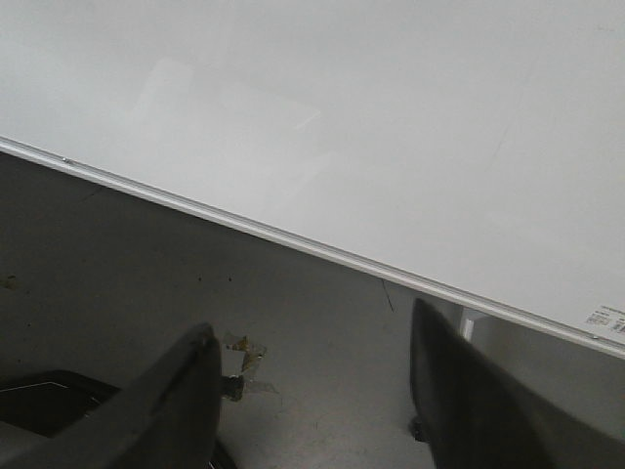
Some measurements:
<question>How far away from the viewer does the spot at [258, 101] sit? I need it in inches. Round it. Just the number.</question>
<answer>15</answer>
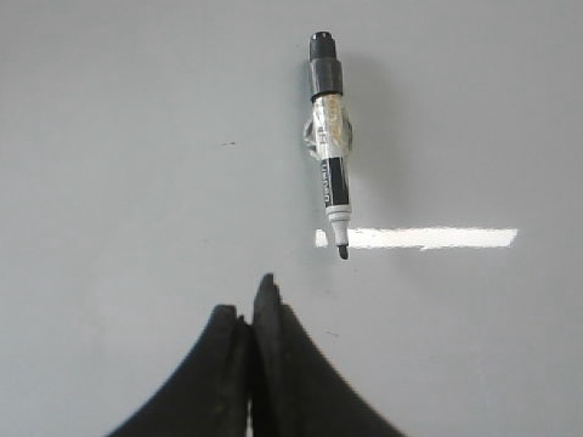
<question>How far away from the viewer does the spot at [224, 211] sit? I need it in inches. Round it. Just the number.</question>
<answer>14</answer>
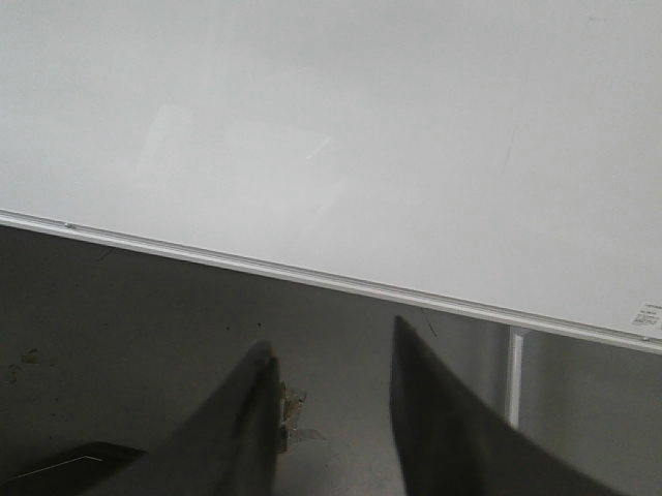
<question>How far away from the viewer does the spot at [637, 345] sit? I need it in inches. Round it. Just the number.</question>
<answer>18</answer>
